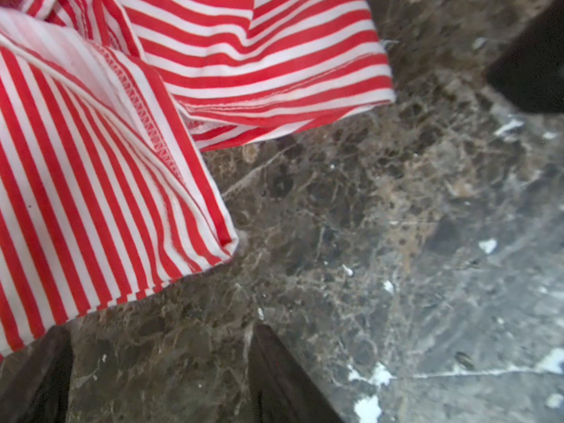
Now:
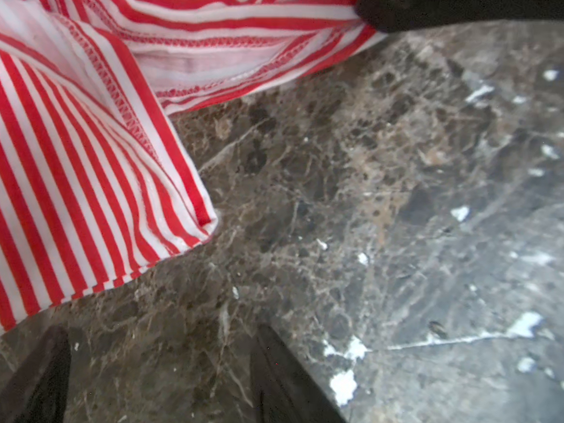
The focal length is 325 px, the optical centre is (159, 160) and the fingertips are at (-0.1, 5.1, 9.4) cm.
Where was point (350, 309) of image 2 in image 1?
[375, 336]
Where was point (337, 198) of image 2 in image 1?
[363, 225]
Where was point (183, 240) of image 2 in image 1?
[205, 259]
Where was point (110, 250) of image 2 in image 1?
[134, 265]
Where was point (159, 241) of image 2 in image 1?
[182, 259]
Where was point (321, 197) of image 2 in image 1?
[347, 223]
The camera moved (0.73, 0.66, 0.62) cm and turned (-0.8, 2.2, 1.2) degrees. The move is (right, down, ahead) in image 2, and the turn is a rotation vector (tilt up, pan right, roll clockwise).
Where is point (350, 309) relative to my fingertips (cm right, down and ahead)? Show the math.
In image 1: (375, 336)
Lens distortion: small, but non-square pixels can throw off triangulation
Depth ≈ 11.4 cm
Right of the camera ≈ 6.7 cm
Down from the camera ≈ 4.9 cm
From the fingertips = (right, down, depth) − fingertips = (6.7, 4.9, 11.4) − (-0.1, 5.1, 9.4) = (6.8, -0.2, 2.0) cm
Would the fingertips close on that exact spot? no
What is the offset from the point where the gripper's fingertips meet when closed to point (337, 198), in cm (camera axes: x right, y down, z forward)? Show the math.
In image 1: (363, 225)
Lens distortion: small, but non-square pixels can throw off triangulation
Depth ≈ 12.1 cm
Right of the camera = (x − centre x) × depth ÷ focal length = (337 − 159) × 12.1 ÷ 325 = 6.6 cm
Down from the camera = (y − centre y) × depth ÷ focal length = (198 − 160) × 12.1 ÷ 325 = 1.4 cm
From the fingertips = (right, down, depth) − fingertips = (6.6, 1.4, 12.1) − (-0.1, 5.1, 9.4) = (6.7, -3.7, 2.7) cm
Would the fingertips close on that exact spot? no
